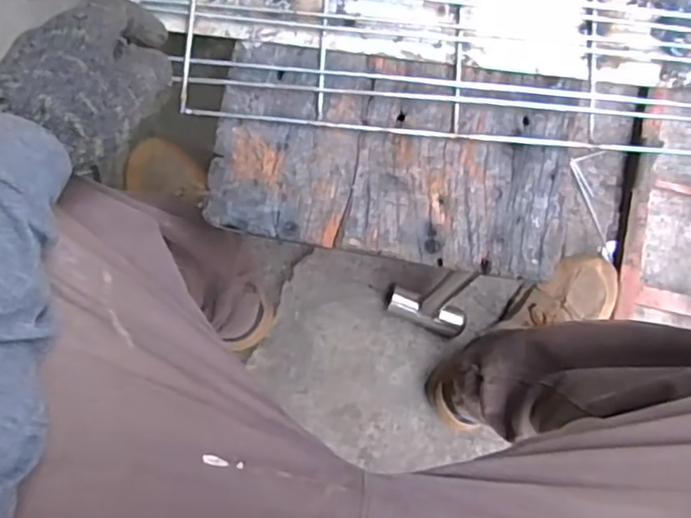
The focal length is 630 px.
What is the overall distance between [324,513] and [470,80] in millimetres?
296

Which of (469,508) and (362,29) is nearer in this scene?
(469,508)

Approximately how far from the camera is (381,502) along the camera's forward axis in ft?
1.21

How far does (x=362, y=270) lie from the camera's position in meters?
0.83

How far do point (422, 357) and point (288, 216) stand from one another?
44.7cm

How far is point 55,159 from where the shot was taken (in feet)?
1.04

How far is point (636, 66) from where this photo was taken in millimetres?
440

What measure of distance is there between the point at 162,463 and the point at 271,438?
0.06 metres

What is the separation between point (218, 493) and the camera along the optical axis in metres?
0.36

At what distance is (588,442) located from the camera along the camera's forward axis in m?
0.38

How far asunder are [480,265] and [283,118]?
6.71 inches

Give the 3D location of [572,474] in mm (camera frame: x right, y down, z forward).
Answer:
(129, 121, 368)

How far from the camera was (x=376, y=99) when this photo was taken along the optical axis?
438 mm

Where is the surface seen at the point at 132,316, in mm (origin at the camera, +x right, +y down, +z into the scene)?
(-120, 31, 362)

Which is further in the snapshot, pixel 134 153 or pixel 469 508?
pixel 134 153

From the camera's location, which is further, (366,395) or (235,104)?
(366,395)

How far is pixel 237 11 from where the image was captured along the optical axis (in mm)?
436

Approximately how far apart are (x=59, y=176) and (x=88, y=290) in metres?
0.07

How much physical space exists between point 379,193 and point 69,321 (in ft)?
0.68

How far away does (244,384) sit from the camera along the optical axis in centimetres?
38.5

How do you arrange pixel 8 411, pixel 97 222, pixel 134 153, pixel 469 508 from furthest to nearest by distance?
pixel 134 153 → pixel 97 222 → pixel 469 508 → pixel 8 411

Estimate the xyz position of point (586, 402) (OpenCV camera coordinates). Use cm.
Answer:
(19.4, 11.4, 51.6)

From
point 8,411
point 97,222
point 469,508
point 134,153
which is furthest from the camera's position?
point 134,153
